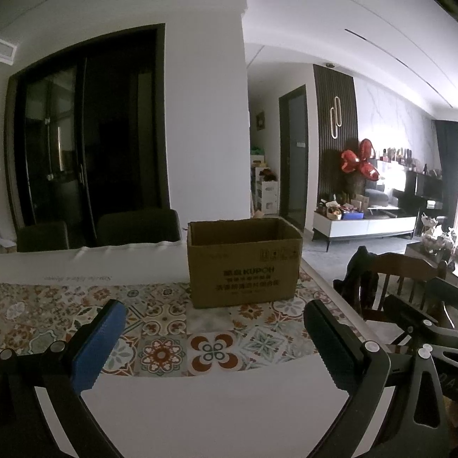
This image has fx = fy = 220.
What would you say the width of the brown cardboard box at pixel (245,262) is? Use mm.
The brown cardboard box at pixel (245,262): about 228mm.

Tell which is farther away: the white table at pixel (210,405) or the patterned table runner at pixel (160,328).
The patterned table runner is further away.

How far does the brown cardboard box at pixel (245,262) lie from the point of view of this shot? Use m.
Roughly 0.416m from the viewpoint.

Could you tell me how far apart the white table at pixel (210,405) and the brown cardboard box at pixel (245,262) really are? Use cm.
It's about 26.5cm.

